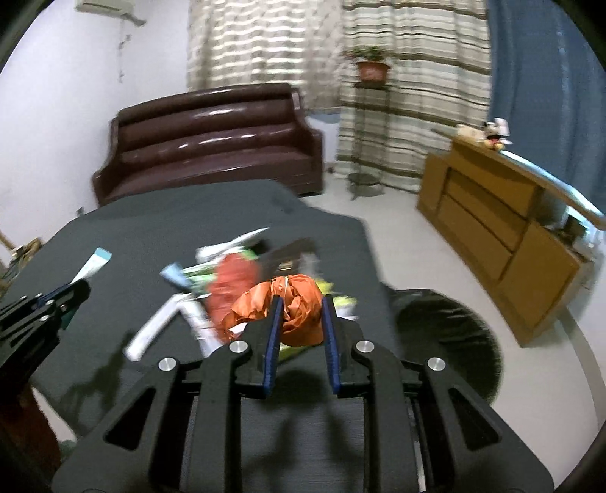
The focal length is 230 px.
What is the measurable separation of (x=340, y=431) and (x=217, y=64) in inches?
102.81

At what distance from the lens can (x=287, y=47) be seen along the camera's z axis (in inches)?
63.51

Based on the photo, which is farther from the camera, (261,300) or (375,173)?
(375,173)

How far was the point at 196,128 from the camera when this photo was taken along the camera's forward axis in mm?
1749

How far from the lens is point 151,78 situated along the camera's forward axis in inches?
62.23

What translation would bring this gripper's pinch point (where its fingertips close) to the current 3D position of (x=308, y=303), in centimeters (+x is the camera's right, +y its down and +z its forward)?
(0.1, -0.8, -1.6)

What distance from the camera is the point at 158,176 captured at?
1.497 m

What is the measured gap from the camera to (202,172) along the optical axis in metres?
1.523

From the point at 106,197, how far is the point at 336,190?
1920 millimetres

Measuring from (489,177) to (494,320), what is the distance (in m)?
0.696

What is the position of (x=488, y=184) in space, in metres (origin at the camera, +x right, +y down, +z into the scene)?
(0.905, -0.300, 0.858)

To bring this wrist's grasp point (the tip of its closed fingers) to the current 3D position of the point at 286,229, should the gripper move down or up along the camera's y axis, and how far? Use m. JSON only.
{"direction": "up", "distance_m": 0.062}

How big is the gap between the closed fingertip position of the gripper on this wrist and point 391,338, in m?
0.124

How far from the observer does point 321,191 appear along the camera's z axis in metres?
1.918

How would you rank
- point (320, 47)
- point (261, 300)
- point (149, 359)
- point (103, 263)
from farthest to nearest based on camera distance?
point (320, 47) → point (103, 263) → point (149, 359) → point (261, 300)

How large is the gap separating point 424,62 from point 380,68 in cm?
46.6

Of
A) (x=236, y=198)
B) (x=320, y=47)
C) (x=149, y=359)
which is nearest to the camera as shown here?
(x=149, y=359)

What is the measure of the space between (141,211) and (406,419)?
1.982ft

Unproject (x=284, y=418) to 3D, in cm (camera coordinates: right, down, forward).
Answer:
(-1.5, 13.2, 14.4)

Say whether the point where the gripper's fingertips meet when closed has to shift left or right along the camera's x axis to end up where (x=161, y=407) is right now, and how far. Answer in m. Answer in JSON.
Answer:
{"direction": "left", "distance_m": 0.040}

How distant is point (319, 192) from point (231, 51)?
1669mm

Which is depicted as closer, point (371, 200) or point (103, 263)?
point (103, 263)

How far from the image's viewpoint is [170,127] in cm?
163.8

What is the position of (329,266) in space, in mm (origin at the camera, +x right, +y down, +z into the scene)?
(32, 26, 295)

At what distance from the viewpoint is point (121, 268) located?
28.3cm

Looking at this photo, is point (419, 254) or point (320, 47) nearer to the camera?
point (419, 254)

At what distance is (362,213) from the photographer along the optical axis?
1.662 m
